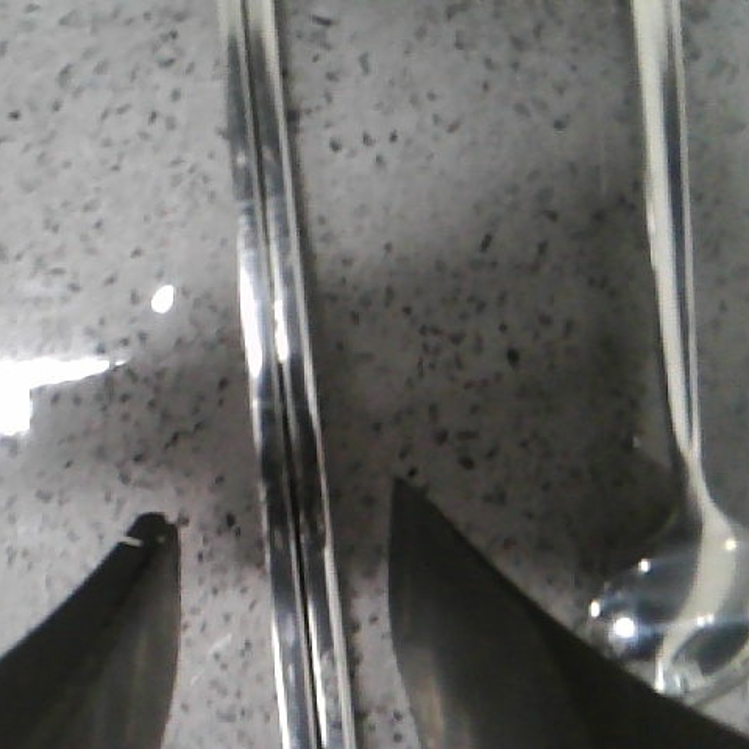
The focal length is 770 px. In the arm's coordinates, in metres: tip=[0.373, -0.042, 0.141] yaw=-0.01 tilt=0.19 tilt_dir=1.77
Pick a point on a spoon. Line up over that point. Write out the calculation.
Spoon: at (690, 617)
Going straight down, the gripper lands at: (298, 506)
Gap right in the picture ≈ 0.072 m
Gap up in the picture ≈ -0.022 m
Picture right, in the arm's axes = (cos(yaw), sin(yaw)) = (cos(-0.01), sin(-0.01)) = (1.000, -0.010)
Picture up, in the arm's axes = (-sin(yaw), cos(yaw)) = (0.010, 1.000)
Move = gap right × picture right + gap up × picture up = 0.072 × (1.000, -0.010) + (-0.022) × (0.010, 1.000) = (0.072, -0.023) m
Target = tip + move = (0.373, -0.042) + (0.072, -0.023) = (0.445, -0.065) m
Distance to move = √(0.072² + (-0.023)²) = 0.076 m
Lined up before moving (within 0.02 m)? 0.076 ≥ 0.02, so no
